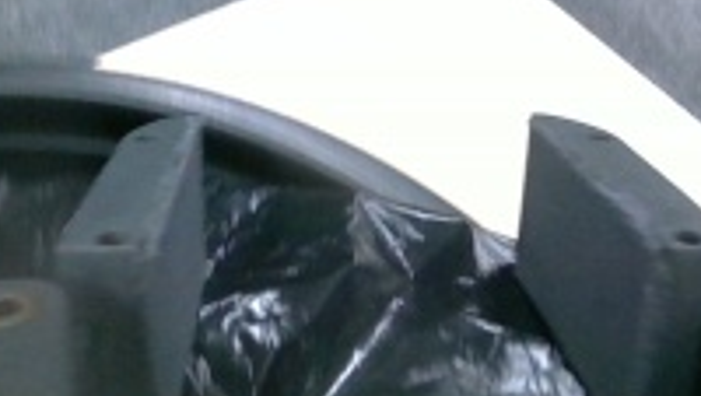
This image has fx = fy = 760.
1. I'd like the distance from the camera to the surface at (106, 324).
Approximately 0.074 m.
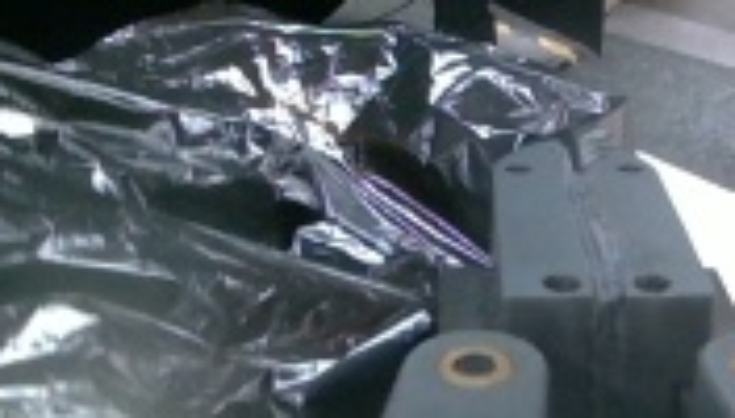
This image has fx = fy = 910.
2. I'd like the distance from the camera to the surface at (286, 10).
Approximately 1.768 m.
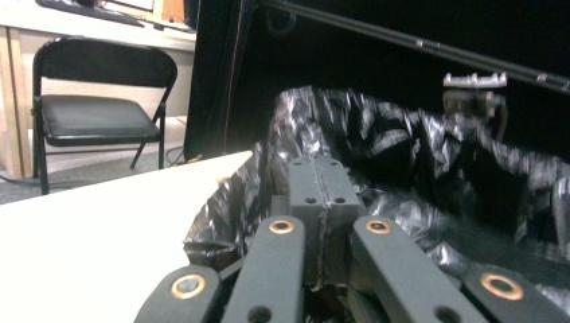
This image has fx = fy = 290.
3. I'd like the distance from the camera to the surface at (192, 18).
Approximately 2.021 m.
